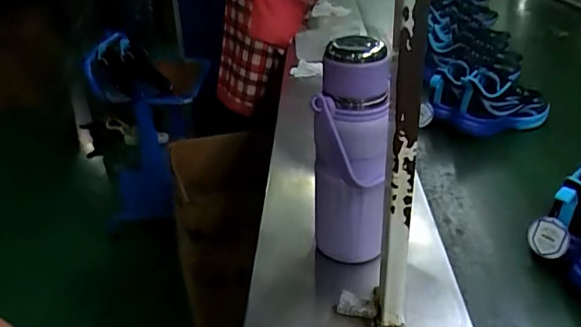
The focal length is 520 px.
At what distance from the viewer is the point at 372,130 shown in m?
0.540

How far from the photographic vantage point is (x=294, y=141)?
1.013 metres

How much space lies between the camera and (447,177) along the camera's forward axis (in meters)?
0.838

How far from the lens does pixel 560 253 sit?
62.0cm

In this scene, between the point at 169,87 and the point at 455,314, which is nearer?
the point at 455,314

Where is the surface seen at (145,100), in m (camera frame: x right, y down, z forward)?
(-0.431, -0.187, 1.529)

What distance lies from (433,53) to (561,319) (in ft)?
2.201

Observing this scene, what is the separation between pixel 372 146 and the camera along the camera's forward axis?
0.543 meters

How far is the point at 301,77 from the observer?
4.030 ft

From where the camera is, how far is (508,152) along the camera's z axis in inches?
39.58

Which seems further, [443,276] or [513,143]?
[513,143]

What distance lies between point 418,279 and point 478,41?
0.712m

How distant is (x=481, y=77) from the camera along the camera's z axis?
907 mm

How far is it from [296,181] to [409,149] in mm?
499

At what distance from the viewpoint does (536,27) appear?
1.941 m

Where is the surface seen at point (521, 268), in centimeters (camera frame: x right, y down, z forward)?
(28.9, 13.2, 64.6)

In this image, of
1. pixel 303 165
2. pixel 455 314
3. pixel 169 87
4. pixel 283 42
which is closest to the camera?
pixel 455 314

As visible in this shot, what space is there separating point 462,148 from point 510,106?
0.111 meters

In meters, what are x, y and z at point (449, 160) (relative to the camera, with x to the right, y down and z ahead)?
(0.300, -0.005, 0.973)

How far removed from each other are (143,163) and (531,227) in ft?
4.499

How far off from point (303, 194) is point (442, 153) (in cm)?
28.1

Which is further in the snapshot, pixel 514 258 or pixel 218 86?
pixel 218 86

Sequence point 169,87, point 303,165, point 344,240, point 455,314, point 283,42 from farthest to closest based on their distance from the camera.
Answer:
point 169,87 → point 283,42 → point 303,165 → point 344,240 → point 455,314
